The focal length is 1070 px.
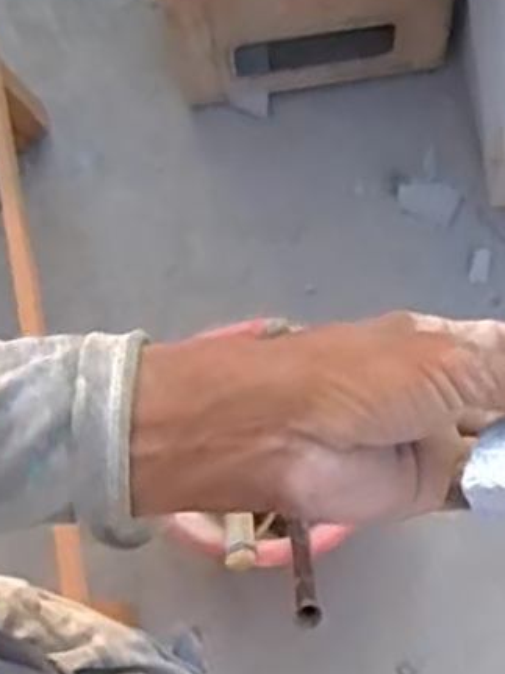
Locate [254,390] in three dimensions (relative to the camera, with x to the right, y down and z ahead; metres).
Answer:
(0.001, 0.018, 0.358)

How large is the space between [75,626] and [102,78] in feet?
4.127

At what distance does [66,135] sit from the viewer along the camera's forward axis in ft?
5.432

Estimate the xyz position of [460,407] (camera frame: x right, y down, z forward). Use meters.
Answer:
(0.071, 0.024, 0.365)

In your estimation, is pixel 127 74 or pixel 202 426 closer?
pixel 202 426

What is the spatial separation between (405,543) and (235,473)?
43.56 inches

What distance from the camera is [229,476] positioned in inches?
14.29

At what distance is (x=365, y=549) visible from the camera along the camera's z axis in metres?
1.425

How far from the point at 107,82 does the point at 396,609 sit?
2.935 feet

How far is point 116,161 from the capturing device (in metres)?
1.681

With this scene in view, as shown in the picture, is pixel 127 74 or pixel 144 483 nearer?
pixel 144 483

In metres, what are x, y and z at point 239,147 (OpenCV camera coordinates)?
(-0.019, -0.299, 1.686)

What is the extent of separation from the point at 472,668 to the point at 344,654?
16.7 cm

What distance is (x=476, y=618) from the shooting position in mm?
1407

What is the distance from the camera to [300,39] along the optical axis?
158.6cm

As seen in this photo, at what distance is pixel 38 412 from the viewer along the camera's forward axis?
36.7cm

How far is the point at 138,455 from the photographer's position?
0.365m

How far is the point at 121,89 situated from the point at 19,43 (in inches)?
10.63

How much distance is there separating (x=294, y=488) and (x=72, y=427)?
0.077 meters

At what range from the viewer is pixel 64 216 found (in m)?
1.685
